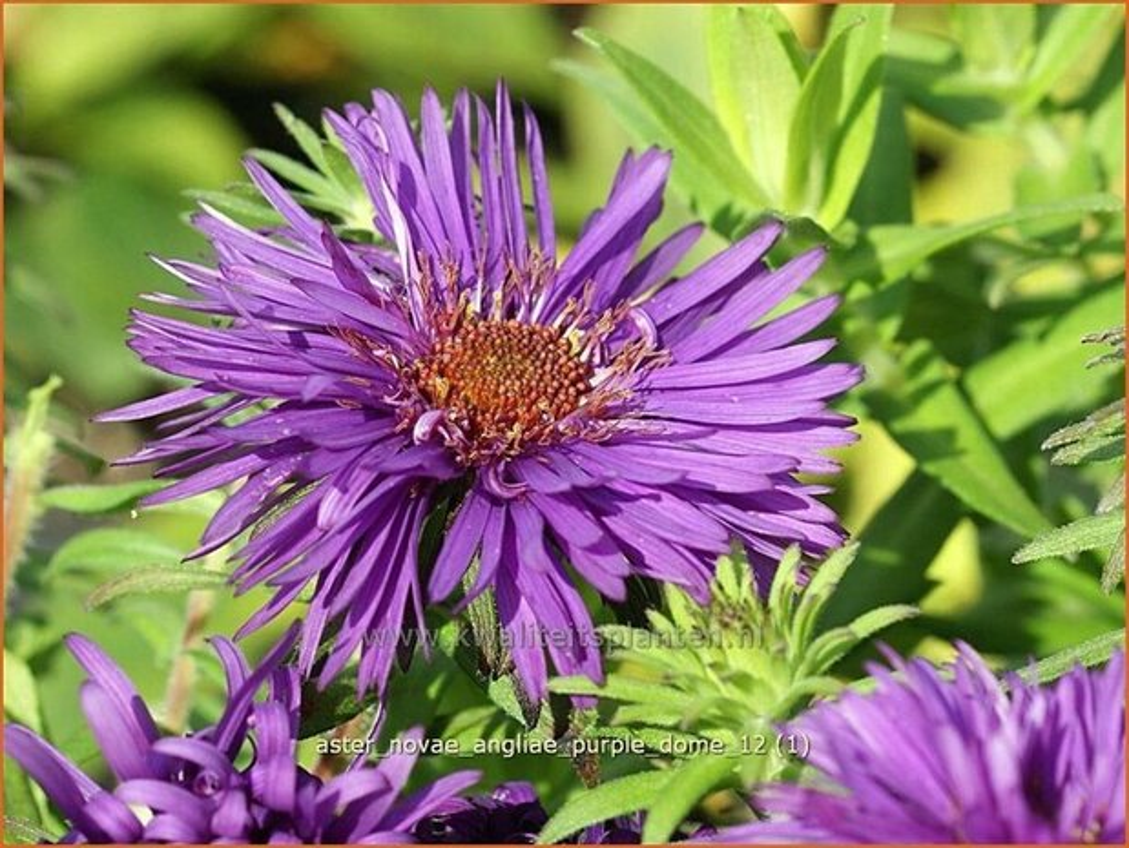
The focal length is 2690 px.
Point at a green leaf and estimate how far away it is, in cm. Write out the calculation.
Location: (684, 132)
Opposite edges: (593, 30), (754, 208)
Apparent size = √((754 - 593)² + (208 - 30)²) = 240 px
Real size ≈ 1.4 cm
Distance from the camera = focal length × real size / apparent size = 2690 × 1.4 / 240 = 15.7 cm
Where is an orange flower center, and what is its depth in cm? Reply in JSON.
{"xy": [504, 378], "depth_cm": 14.2}
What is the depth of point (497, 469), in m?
0.13
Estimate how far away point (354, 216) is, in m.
0.15
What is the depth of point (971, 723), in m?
0.11
